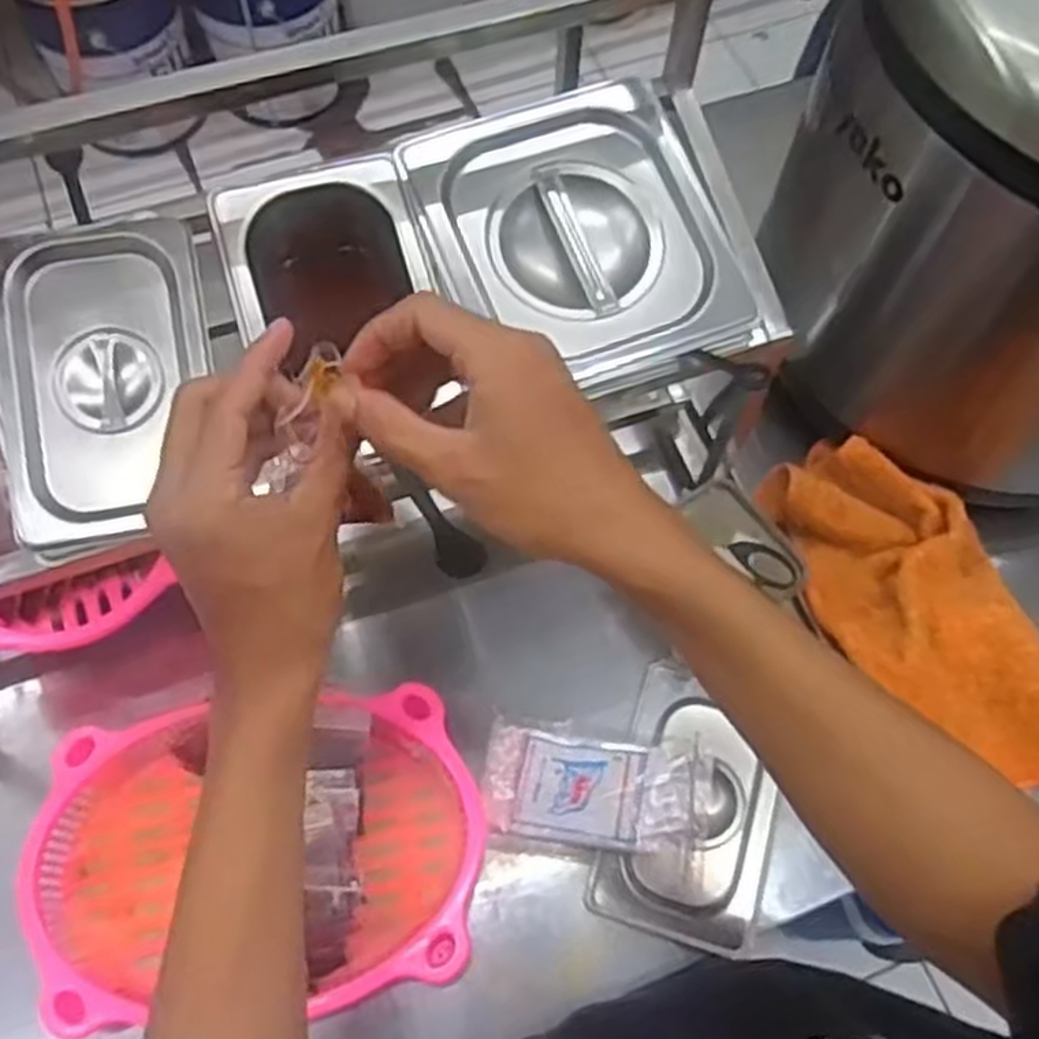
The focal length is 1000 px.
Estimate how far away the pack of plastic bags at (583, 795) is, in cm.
68.5
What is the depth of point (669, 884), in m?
0.672
